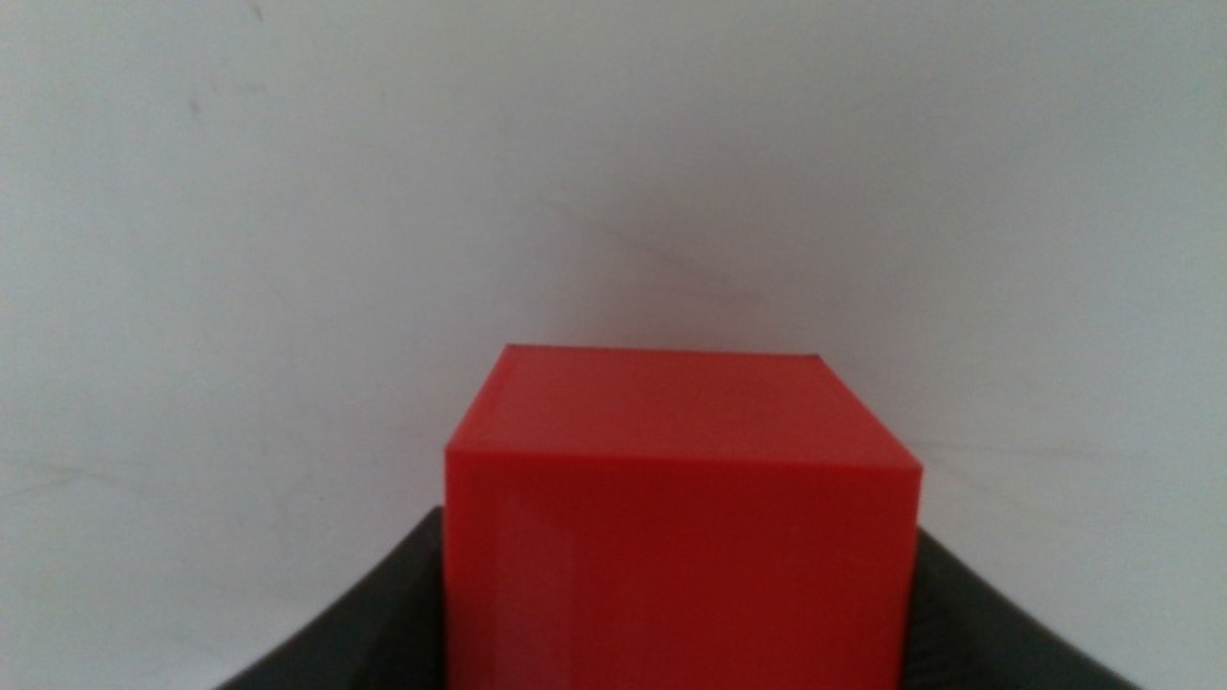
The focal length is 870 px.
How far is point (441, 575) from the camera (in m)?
0.099
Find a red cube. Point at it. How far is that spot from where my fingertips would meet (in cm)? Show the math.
Where the fingertips would meet: pixel (662, 574), depth ≈ 11.9 cm
Red cube: pixel (675, 516), depth ≈ 10.2 cm
Ahead = object depth − fingertip depth = 10.2 − 11.9 = -1.7 cm
Right of the fingertips ≈ 0.1 cm
Down from the fingertips ≈ -1.1 cm
Total distance = √(ahead² + right² + down²) = √((-1.7)² + 0.1² + (-1.1)²) = 2.0 cm
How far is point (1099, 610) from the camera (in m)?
0.167
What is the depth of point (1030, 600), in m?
0.167
